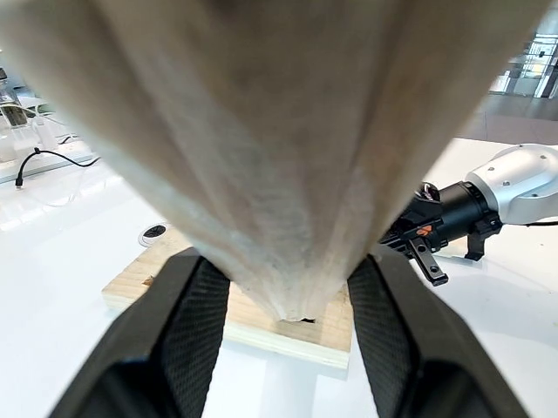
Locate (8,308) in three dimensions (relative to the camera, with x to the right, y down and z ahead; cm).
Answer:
(-28.5, 8.3, 26.8)

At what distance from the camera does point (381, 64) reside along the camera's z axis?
0.037 metres

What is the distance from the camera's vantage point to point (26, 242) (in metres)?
0.357

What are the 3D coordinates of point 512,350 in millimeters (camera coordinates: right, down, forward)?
(193, 104, 223)

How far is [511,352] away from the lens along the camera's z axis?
22.1cm

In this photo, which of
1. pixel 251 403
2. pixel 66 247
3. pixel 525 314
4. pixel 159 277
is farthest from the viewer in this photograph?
pixel 66 247

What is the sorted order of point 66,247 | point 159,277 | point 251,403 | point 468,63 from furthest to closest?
point 66,247, point 251,403, point 159,277, point 468,63

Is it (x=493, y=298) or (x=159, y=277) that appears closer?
(x=159, y=277)

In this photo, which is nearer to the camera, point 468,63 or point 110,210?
point 468,63

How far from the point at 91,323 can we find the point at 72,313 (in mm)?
28

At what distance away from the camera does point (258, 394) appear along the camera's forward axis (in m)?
0.198

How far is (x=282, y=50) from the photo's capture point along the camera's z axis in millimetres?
35

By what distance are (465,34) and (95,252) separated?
0.404 meters

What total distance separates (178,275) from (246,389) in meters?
0.172

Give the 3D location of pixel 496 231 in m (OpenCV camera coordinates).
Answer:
(0.187, 0.003, 0.233)

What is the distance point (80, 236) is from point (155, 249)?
0.172 m

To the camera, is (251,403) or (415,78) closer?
(415,78)

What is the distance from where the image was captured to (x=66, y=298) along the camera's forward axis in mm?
278

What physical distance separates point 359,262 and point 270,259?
2.6cm

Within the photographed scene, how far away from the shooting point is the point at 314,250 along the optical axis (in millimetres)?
66

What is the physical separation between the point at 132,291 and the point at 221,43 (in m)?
0.270

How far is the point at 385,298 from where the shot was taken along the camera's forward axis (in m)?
0.062

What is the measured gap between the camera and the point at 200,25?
34 mm
